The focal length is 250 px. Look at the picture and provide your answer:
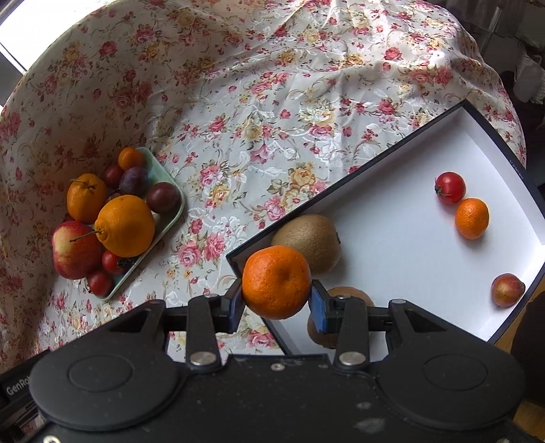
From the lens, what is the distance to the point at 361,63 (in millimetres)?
273

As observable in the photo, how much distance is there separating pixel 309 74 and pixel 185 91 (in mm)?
182

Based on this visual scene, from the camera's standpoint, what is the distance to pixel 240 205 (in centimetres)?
26.5

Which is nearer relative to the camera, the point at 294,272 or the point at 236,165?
the point at 294,272

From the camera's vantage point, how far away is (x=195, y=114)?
1.066 feet

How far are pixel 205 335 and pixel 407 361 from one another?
0.056 meters

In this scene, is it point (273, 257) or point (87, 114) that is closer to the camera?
point (273, 257)

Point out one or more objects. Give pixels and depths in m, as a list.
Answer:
- mandarin (277,283): 0.116 m

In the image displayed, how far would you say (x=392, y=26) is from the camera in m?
0.262

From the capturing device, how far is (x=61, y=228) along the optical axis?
0.223m

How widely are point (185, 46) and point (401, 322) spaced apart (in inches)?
16.10

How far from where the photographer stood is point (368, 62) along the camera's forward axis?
276 mm

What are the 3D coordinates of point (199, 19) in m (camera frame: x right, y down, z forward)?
(-0.120, -0.306, 0.275)

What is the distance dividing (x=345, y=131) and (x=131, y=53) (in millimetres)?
296

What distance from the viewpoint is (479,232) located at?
0.631 feet

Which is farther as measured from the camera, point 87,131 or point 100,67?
point 87,131

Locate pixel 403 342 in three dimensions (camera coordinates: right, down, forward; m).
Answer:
(0.035, 0.033, 0.060)

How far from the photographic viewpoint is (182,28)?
0.272 m
